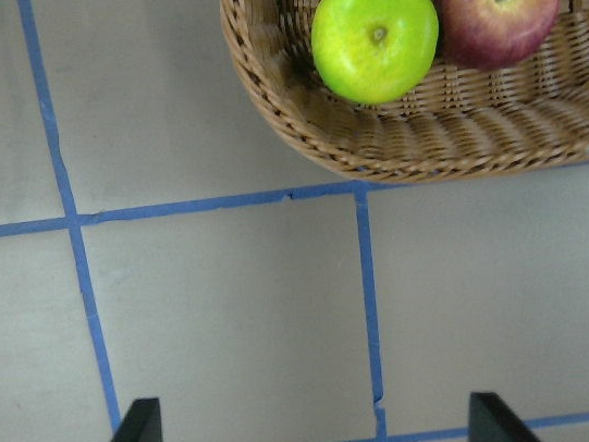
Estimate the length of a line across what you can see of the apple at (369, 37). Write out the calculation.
Physical size: about 7.8 cm
Edges: (311, 37), (437, 37)
Size in the image = 437 - 311 = 126 px
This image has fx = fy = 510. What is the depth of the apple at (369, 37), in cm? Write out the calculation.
Distance from the camera = focal length * physical size / size in the image = 510 * 7.8 / 126 = 31.6 cm
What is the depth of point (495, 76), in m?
0.386
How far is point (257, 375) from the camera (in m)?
0.450
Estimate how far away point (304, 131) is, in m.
0.334
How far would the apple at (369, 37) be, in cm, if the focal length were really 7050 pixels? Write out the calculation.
Distance from the camera = focal length * physical size / size in the image = 7050 * 7.8 / 126 = 436.4 cm
